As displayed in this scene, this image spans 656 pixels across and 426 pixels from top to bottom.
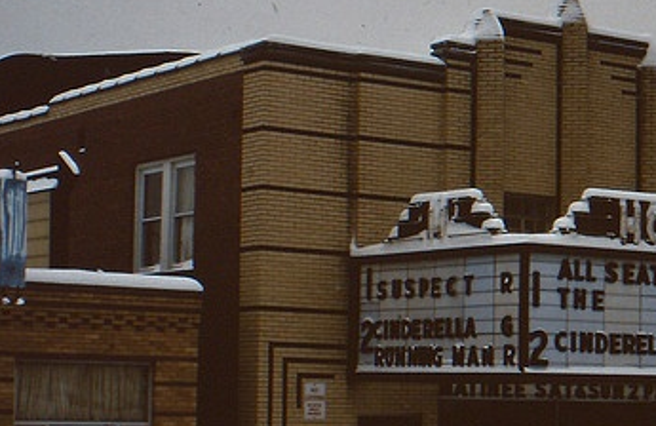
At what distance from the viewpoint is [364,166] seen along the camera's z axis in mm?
24953

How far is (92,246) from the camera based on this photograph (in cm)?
2844

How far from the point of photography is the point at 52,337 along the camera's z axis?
22.4 metres

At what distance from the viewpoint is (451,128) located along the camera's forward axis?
25728 mm

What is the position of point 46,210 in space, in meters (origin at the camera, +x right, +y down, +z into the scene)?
(-4.66, -0.05, 29.51)

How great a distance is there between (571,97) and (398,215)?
12.0ft

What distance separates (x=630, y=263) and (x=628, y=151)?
5055mm

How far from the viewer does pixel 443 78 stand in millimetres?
25731

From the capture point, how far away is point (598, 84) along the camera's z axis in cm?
2748

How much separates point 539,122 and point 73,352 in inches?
327

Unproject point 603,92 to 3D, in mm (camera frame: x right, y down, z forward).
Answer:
(4293, -1881, 27535)

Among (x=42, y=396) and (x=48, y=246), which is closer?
(x=42, y=396)

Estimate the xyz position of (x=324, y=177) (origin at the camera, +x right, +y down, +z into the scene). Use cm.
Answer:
(-5, -49, 2470)

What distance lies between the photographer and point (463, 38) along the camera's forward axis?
25.9 meters

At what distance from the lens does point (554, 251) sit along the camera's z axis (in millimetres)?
22269

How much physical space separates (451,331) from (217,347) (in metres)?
3.69

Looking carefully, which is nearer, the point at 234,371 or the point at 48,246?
the point at 234,371

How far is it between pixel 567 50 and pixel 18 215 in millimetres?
9738

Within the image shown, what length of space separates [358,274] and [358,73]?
9.33 ft

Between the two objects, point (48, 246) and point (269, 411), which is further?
point (48, 246)

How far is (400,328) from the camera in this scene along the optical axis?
78.4 ft
